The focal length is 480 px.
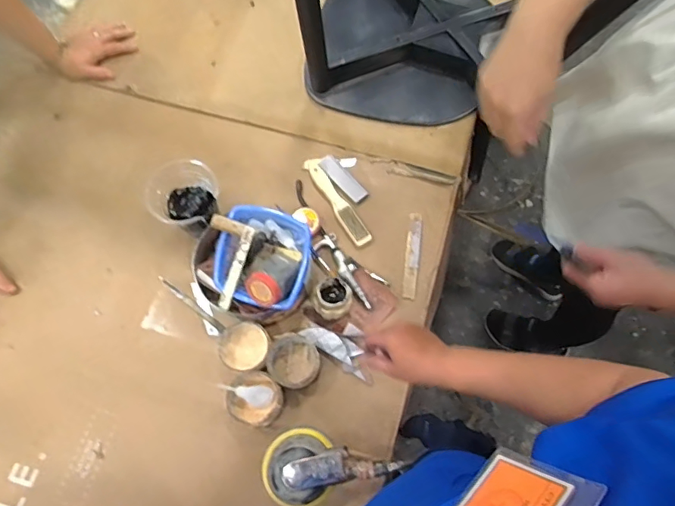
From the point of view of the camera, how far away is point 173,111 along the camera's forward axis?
0.993 meters

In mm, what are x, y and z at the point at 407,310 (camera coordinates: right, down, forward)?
(127, 103, 847)

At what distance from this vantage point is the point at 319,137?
0.966 meters

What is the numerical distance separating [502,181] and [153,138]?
109.6 centimetres

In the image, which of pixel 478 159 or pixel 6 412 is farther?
pixel 478 159

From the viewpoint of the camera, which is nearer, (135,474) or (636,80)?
(636,80)

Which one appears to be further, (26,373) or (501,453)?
(26,373)

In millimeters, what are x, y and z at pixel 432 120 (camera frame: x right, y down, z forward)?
(195, -271, 966)

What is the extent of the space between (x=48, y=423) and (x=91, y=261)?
274mm

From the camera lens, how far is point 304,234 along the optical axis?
776 mm

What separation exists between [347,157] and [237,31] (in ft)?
1.269

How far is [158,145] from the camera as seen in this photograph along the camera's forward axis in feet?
3.180

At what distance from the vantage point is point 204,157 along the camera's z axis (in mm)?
968

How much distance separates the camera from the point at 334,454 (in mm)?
707

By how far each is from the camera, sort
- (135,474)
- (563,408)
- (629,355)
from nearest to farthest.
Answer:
(563,408) < (135,474) < (629,355)

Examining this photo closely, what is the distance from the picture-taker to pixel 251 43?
3.431 feet

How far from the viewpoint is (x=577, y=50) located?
2.417 feet

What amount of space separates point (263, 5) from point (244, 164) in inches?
15.63

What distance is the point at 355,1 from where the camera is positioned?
1.067m

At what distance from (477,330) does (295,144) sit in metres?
0.824

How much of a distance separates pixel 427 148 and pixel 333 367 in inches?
18.43

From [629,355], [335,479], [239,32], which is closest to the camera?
[335,479]

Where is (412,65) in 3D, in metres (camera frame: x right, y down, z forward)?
(0.155, -0.384, 0.972)
